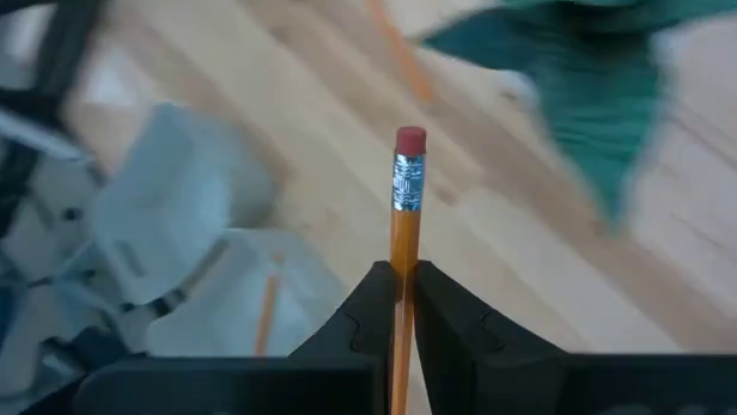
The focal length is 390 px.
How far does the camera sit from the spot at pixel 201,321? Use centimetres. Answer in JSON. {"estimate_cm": 46.3}
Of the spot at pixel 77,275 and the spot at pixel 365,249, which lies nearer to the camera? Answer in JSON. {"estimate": "spot at pixel 365,249"}
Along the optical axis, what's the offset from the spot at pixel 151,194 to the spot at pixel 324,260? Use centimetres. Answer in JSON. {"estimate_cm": -7.9}
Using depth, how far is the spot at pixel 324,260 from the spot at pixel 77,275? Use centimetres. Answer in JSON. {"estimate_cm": 190.0}
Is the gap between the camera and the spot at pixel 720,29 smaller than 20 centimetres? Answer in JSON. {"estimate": false}
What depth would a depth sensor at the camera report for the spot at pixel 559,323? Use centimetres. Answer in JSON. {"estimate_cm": 31.6}
